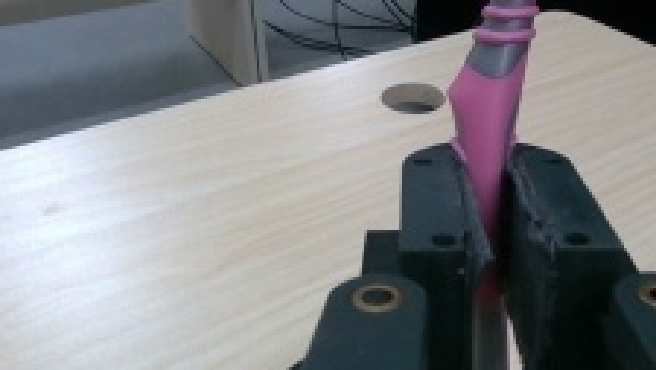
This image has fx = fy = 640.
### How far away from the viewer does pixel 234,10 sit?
Roughly 69.8 in.

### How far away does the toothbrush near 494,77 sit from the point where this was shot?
Around 3.4 in.

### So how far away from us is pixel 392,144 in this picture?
16.9 in from the camera.

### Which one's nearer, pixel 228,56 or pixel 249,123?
Pixel 249,123 is nearer the lens.

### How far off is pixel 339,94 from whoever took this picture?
Somewhere near 19.3 in.

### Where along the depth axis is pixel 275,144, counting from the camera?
It's about 17.2 in away.

